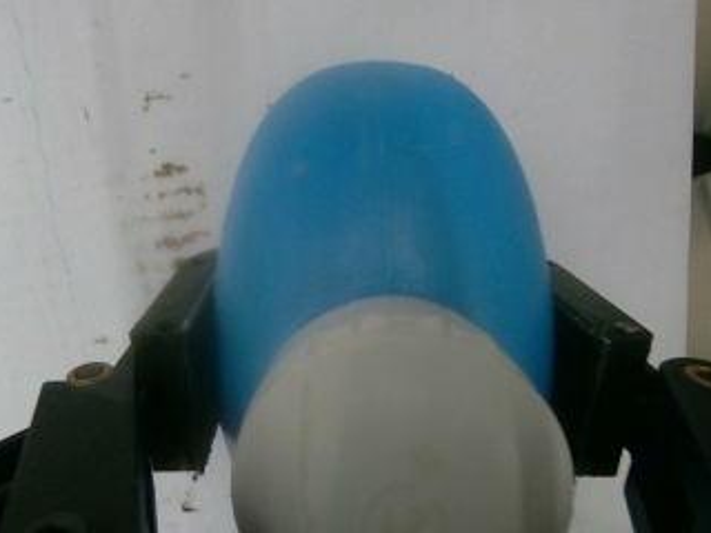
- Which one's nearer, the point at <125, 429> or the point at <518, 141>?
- the point at <125, 429>
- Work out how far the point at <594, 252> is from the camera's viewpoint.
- 233 millimeters
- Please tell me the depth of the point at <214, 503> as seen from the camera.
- 253 millimeters
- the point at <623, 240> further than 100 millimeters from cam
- yes
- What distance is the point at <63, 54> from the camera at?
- 212 millimeters
